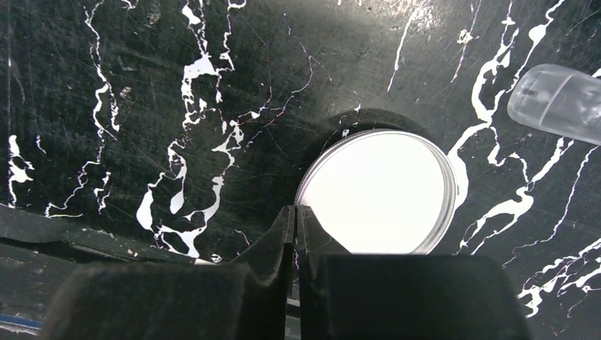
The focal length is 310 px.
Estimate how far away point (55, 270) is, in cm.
18.9
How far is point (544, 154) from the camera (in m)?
0.160
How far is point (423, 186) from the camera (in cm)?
16.2
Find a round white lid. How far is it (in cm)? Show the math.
Pixel: (372, 188)
Endpoints: (299, 191), (444, 191)
Apparent span = 444 - 299 = 145 px
Actual span ≈ 7.9 cm
Depth = focal length * actual span / apparent span = 310 * 7.9 / 145 = 16.9 cm
